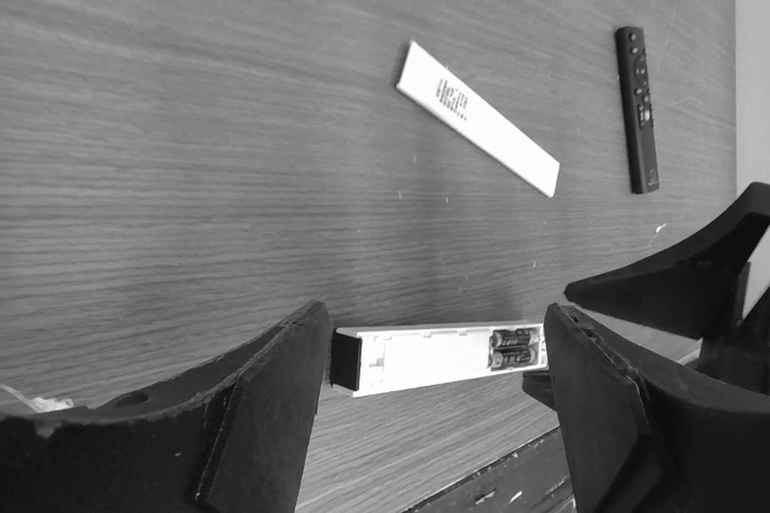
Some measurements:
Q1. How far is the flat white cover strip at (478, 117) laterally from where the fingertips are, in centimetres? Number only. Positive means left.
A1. -1.9

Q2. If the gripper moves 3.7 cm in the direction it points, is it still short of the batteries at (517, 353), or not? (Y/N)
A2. Y

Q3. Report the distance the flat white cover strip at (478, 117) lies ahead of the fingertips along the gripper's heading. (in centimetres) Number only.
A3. 17.0

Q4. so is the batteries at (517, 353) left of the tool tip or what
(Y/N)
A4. N

